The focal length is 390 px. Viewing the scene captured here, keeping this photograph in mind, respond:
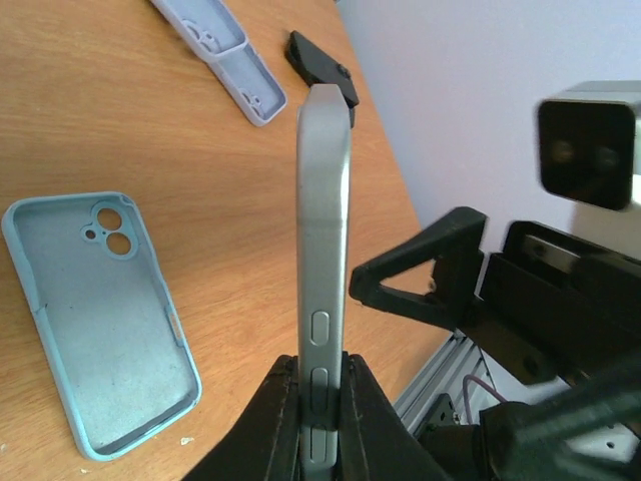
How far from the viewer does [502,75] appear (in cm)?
63.6

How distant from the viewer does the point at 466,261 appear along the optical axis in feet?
0.648

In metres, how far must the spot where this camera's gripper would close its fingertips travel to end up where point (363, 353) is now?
0.360

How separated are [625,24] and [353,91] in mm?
389

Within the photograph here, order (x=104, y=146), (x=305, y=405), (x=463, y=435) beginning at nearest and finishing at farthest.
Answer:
(x=305, y=405) → (x=104, y=146) → (x=463, y=435)

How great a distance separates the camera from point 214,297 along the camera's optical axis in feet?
1.008

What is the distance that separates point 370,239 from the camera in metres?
0.540

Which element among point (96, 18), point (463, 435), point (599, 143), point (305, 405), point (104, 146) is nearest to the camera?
point (305, 405)

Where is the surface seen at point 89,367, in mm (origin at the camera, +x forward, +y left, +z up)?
(220, 129, -73)

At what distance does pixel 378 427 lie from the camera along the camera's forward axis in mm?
61

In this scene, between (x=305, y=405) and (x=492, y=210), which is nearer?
(x=305, y=405)

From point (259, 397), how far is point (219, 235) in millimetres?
272

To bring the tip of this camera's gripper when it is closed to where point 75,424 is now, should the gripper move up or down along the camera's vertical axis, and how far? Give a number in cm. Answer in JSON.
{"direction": "down", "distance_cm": 6.3}

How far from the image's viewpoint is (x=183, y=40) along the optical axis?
0.375 metres

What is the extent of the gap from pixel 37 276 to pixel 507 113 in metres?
0.667

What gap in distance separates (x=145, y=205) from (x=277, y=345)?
15.9cm

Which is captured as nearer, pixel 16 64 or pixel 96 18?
pixel 16 64

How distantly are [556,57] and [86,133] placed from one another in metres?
0.650

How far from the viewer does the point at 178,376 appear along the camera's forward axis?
0.258 meters

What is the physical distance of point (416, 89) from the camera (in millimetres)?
713

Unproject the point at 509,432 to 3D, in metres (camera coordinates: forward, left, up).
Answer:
(0.097, -0.048, -0.049)

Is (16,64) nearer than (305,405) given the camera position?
No

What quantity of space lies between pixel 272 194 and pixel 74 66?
19.6 centimetres

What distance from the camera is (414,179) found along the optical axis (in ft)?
2.395

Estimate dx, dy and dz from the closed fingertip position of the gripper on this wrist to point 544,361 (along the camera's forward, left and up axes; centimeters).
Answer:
(7.3, -9.8, -2.0)

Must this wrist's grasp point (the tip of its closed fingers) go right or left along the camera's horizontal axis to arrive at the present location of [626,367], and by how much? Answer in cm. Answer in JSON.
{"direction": "right", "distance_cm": 8.1}

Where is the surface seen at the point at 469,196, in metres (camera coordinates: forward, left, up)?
(0.682, -0.265, 0.071)
